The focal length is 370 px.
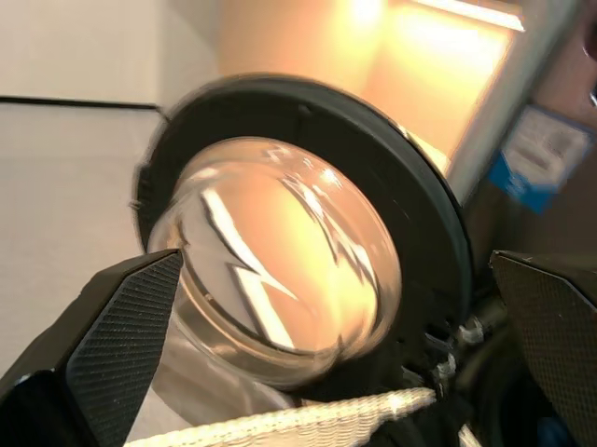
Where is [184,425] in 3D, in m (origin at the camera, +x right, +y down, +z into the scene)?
(-0.185, 0.334, 0.603)

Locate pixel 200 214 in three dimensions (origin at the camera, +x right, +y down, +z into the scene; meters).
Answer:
(-0.103, -0.012, 0.395)

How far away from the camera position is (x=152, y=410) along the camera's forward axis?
613mm

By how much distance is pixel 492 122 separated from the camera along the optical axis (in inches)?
12.34

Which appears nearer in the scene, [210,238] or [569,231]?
[569,231]

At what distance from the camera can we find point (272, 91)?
1.062ft

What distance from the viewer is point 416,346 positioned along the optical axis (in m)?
0.369

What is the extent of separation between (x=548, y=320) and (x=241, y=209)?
0.312 meters

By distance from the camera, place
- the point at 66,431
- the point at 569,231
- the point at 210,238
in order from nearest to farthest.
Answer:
the point at 66,431
the point at 569,231
the point at 210,238

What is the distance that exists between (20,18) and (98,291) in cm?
158.4

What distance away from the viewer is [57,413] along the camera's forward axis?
6.0cm

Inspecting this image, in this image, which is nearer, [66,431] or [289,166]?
[66,431]

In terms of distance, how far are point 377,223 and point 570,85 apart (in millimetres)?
181

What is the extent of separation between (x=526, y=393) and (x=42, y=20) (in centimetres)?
163.2

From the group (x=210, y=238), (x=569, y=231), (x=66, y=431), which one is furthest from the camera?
(x=210, y=238)

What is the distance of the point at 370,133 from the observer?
0.979 ft

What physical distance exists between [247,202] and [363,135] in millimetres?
133

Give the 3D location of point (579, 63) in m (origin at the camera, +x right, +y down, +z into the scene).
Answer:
(0.213, -0.121, 0.270)

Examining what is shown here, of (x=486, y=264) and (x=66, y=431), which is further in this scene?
(x=486, y=264)

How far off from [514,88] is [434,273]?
167 millimetres

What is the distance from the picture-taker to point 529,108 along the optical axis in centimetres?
29.6

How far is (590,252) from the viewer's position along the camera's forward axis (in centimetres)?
28.1

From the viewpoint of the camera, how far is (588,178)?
27.5 cm
